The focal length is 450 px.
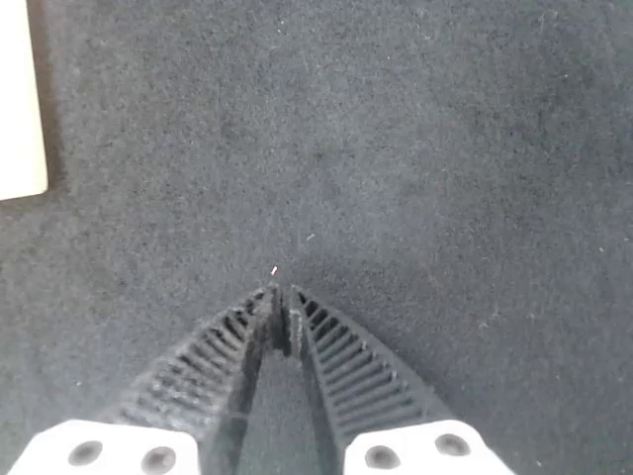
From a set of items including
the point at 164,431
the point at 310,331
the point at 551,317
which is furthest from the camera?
the point at 551,317

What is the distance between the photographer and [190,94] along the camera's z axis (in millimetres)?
144

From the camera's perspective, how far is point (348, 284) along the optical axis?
13.7 centimetres

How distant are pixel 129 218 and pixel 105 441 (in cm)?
8.0

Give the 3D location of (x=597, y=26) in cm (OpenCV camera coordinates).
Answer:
(9.3, -6.6, 14.5)

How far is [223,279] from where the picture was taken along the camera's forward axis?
136 millimetres

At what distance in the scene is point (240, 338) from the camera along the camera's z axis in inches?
4.15

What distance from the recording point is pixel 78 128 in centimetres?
14.2

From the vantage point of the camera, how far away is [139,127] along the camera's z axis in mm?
143

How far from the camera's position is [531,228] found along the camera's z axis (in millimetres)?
140

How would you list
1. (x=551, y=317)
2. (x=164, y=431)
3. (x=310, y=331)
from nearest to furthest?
(x=164, y=431)
(x=310, y=331)
(x=551, y=317)

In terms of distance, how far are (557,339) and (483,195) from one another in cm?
4.9

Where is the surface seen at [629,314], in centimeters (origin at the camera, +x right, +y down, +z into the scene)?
(9.7, 2.5, 13.6)

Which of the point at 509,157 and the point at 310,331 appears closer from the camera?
the point at 310,331

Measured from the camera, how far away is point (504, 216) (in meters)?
0.140

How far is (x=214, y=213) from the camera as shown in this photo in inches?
5.57

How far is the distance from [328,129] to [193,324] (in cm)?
7.3

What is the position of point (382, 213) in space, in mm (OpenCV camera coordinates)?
(22, -5, 139)

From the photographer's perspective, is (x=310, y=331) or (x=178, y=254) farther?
(x=178, y=254)

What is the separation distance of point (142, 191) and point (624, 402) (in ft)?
0.523

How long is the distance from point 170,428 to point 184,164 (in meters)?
0.086

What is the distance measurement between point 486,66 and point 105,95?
12.2 centimetres
